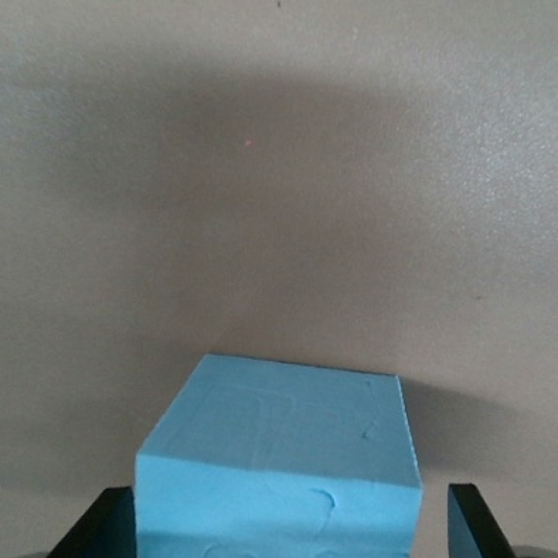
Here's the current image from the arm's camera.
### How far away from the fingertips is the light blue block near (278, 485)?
0.053 m

